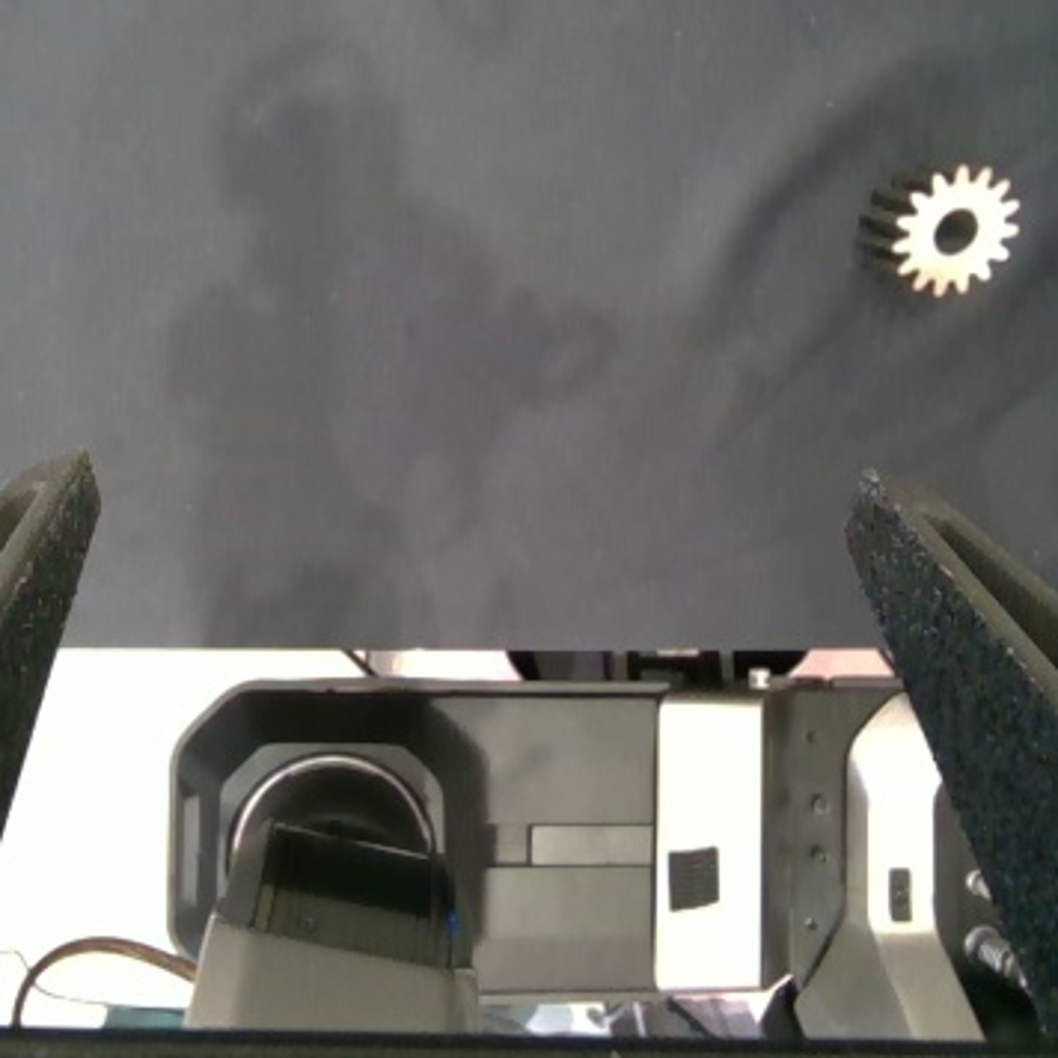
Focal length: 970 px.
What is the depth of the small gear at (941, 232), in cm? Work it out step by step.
True size ≈ 3.9 cm
Opposite edges: (931, 172), (951, 286)
Apparent size = √((951 - 931)² + (286 - 172)²) = 116 px
Distance = focal length · true size / apparent size = 970 · 3.9 / 116 = 32.6 cm
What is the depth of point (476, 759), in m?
0.456
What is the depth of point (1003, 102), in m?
0.326
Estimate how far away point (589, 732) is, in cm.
45.8
